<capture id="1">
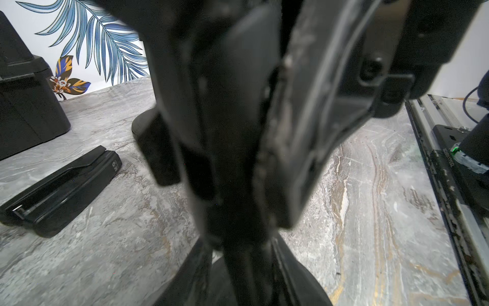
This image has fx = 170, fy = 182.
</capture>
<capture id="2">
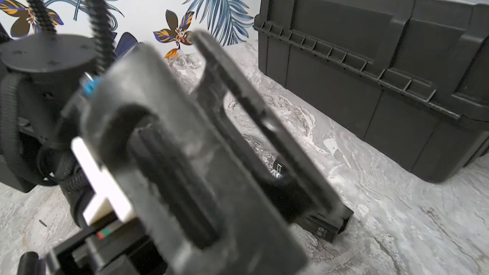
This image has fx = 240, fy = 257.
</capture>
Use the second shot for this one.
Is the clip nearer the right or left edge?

Right

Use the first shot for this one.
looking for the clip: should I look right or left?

Left

